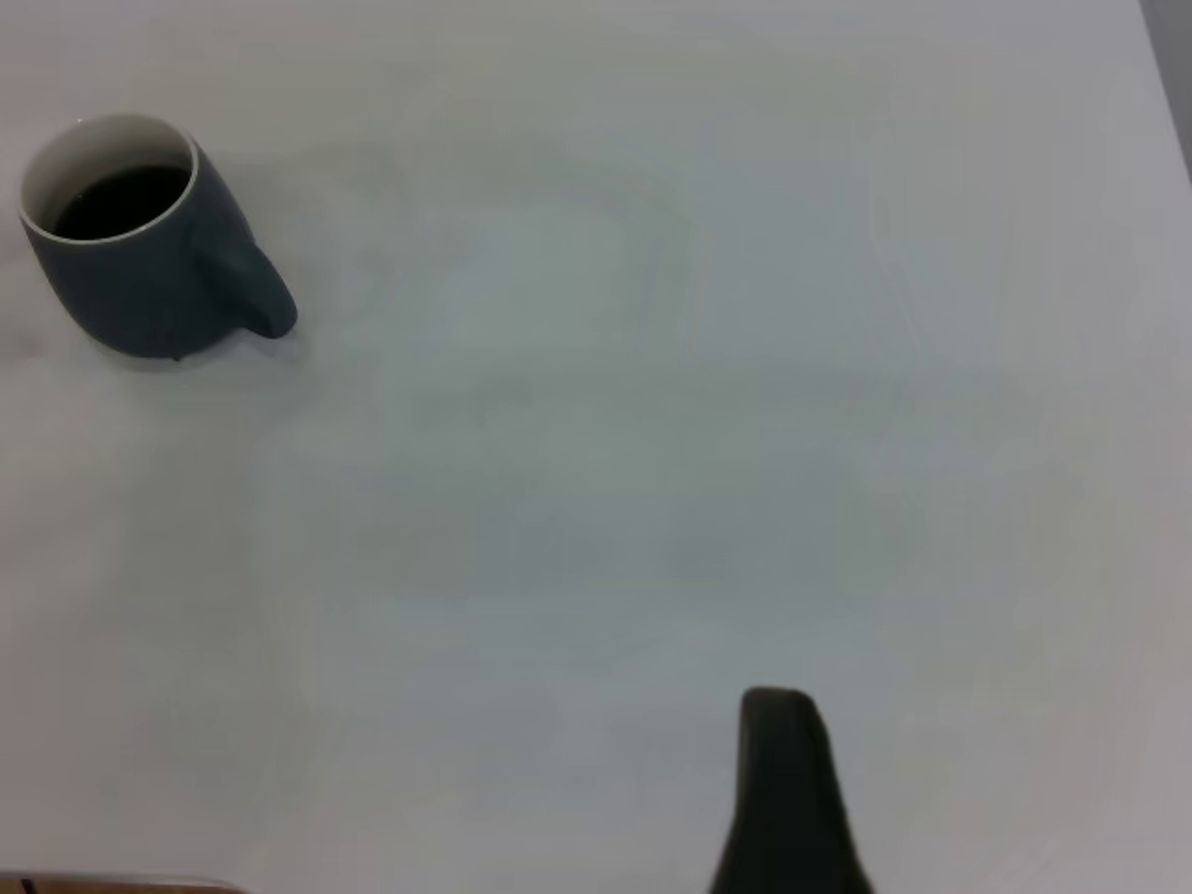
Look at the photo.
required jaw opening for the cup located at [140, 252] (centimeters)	9.4
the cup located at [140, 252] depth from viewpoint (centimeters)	49.8
